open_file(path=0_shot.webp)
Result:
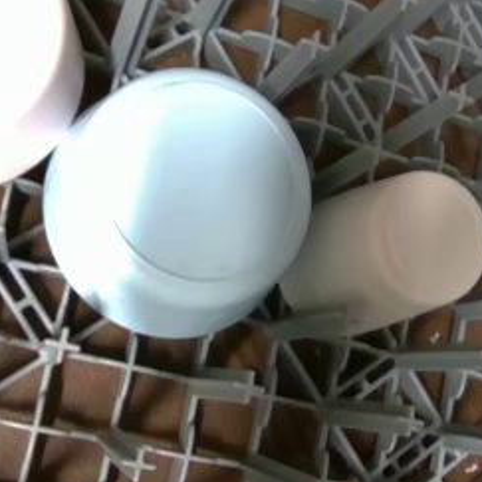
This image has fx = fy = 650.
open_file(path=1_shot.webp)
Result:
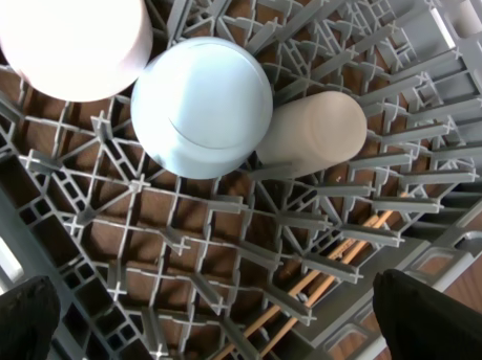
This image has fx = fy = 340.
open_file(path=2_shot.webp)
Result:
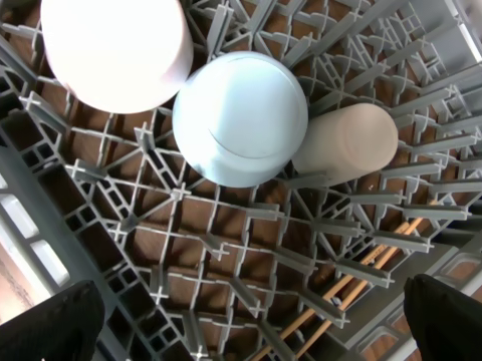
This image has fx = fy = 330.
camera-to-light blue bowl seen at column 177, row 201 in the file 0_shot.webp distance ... 0.25 m.
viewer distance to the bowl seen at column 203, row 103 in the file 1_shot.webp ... 0.25 m.
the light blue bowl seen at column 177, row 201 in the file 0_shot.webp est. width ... 0.10 m.
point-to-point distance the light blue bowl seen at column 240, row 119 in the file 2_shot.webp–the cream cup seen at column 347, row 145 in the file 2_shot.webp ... 0.09 m.
